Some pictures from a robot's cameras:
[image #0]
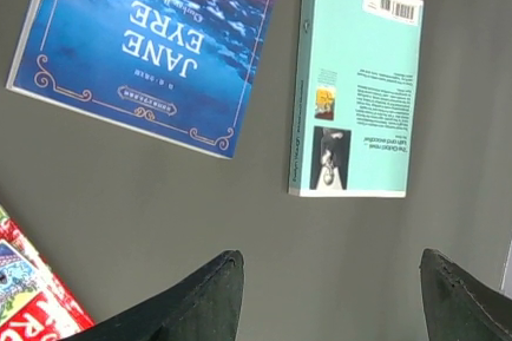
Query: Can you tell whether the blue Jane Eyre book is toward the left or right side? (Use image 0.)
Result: left
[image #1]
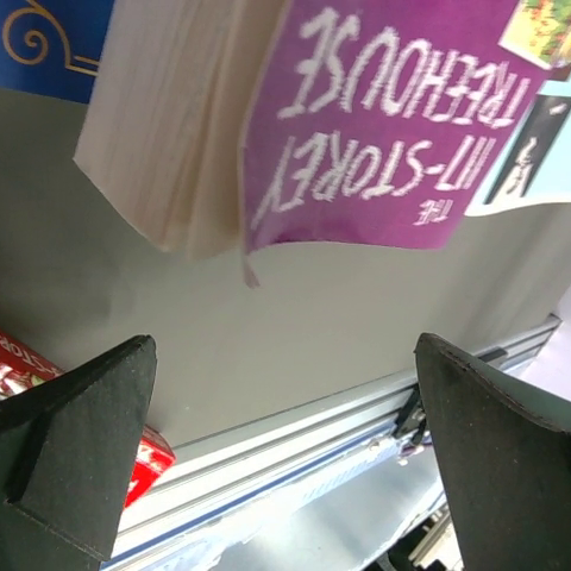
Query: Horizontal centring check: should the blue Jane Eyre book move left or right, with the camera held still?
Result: right
